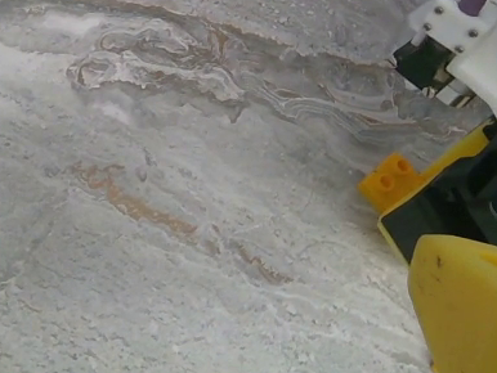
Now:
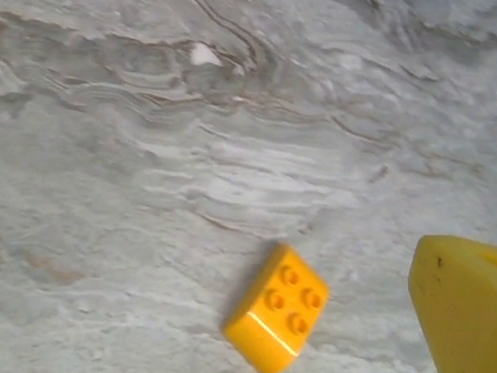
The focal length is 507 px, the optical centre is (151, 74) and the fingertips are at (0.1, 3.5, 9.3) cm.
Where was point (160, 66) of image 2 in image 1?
[371, 87]
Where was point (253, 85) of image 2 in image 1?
[471, 116]
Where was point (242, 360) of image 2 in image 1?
out of view
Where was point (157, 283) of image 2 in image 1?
[364, 302]
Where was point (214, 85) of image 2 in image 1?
[428, 112]
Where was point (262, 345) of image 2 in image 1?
out of view
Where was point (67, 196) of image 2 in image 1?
[278, 201]
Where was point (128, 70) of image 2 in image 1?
[339, 88]
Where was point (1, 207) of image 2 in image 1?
[219, 202]
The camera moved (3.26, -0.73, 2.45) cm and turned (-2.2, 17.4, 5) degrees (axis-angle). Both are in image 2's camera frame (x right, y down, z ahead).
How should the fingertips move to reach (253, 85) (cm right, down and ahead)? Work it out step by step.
In image 1: (471, 116)
Lens distortion: too large to triangulate
Estimated depth ~ 34.6 cm
Right of the camera = (x - centre x) * depth / focal length = (253 - 151) * 34.6 / 507 = 7.0 cm
Down from the camera = (y - centre y) * depth / focal length = (85 - 74) * 34.6 / 507 = 0.8 cm
Offset = (right, down, depth) - fingertips = (7.0, 0.8, 34.6) - (0.1, 3.5, 9.3) = (6.9, -2.7, 25.3) cm
Would the fingertips close on that exact spot? no
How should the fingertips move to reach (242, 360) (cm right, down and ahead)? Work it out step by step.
In image 1: out of view, so can't triangulate
Estimated depth ~ 25.4 cm
Right of the camera ~ 4.6 cm
Down from the camera ~ 14.5 cm
Offset = (right, down, depth) - fingertips = (4.6, 14.5, 25.4) - (0.1, 3.5, 9.3) = (4.5, 11.0, 16.1) cm
Would the fingertips close on that exact spot? no
